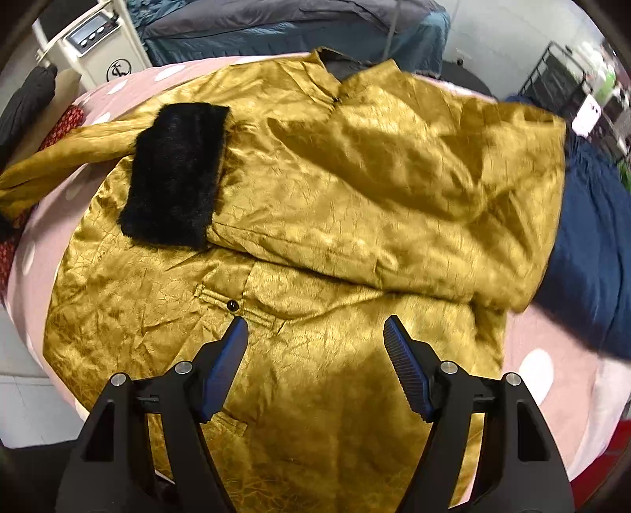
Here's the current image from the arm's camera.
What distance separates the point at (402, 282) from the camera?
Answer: 154 millimeters.
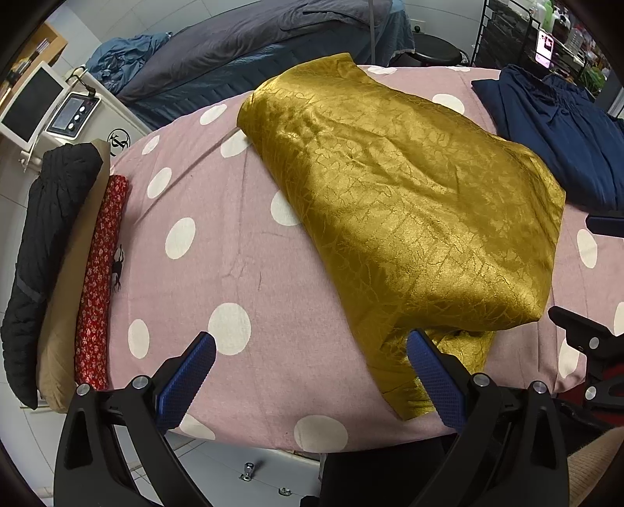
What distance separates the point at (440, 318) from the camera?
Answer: 184 millimeters.
